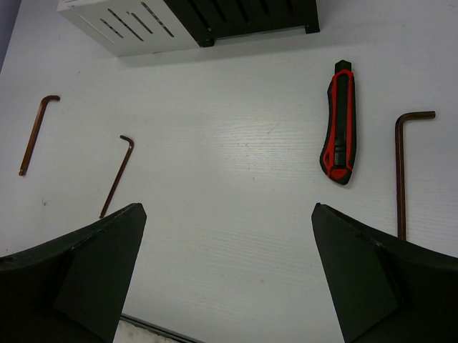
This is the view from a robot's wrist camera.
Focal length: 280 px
From the hand's current position, the red-and-black utility knife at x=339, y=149 is to the right.
From the hand's current position, the copper hex key at x=123, y=137 is to the left.
From the hand's current position, the brown hex key at x=416, y=116 is to the right.
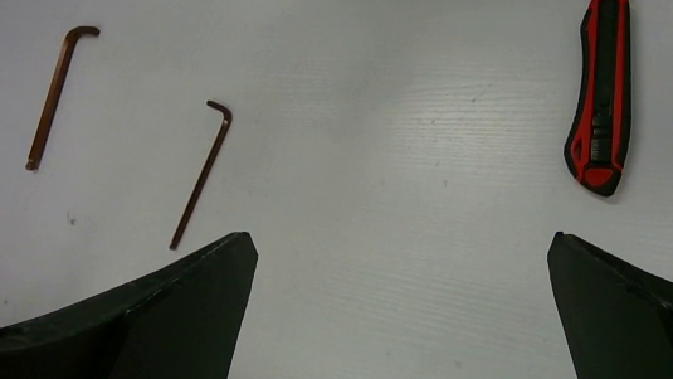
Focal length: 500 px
From the hand's current position, the copper hex key at x=210, y=103 is to the left.
From the hand's current position, the red-and-black utility knife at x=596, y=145 is to the right.
